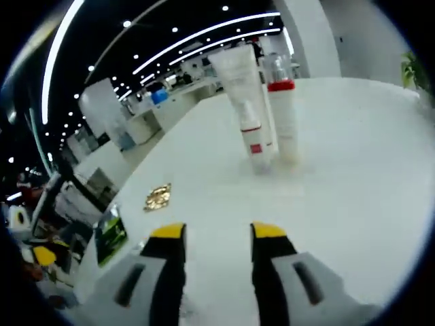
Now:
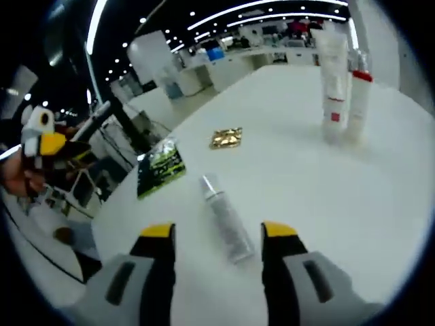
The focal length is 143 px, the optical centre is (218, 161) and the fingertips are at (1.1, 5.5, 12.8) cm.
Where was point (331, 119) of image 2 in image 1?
[252, 152]
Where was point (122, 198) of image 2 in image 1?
[89, 266]
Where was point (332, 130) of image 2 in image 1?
[259, 161]
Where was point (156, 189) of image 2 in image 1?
[111, 257]
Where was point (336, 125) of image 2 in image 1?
[260, 156]
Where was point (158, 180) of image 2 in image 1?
[110, 249]
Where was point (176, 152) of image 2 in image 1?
[119, 219]
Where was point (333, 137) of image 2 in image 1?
[262, 167]
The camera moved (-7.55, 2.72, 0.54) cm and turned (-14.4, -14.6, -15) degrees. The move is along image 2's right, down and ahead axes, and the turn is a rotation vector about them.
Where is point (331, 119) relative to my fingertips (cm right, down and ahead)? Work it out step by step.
Match in image 1: (252, 152)
Lens distortion: too large to triangulate
Depth ≈ 16.5 cm
Right of the camera ≈ 17.9 cm
Down from the camera ≈ -6.5 cm
From the fingertips = (right, down, depth) − fingertips = (17.9, -6.5, 16.5) − (1.1, 5.5, 12.8) = (16.8, -12.0, 3.7) cm
Between the fingers? no
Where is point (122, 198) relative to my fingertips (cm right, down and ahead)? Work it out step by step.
Match in image 1: (89, 266)
Lens distortion: too large to triangulate
Depth ≈ 26.1 cm
Right of the camera ≈ -21.6 cm
Down from the camera ≈ 8.5 cm
From the fingertips = (right, down, depth) − fingertips = (-21.6, 8.5, 26.1) − (1.1, 5.5, 12.8) = (-22.7, 3.0, 13.3) cm
Between the fingers? no
